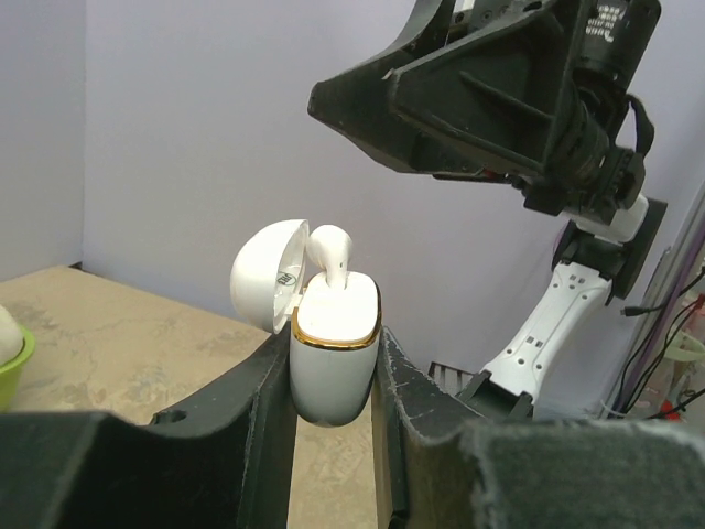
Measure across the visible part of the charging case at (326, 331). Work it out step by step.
Actual span ≈ 5.5 cm
Endpoints: (264, 228), (366, 398)
Span in the image = √((366 - 264)² + (398 - 228)²) = 198 px
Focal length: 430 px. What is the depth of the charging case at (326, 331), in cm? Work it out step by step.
Depth = focal length × actual span / span in the image = 430 × 5.5 / 198 = 11.9 cm
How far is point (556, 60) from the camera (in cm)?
17.9
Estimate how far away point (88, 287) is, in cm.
76.5
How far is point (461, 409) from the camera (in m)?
0.080
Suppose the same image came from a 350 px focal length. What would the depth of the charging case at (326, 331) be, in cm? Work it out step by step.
Depth = focal length × actual span / span in the image = 350 × 5.5 / 198 = 9.7 cm
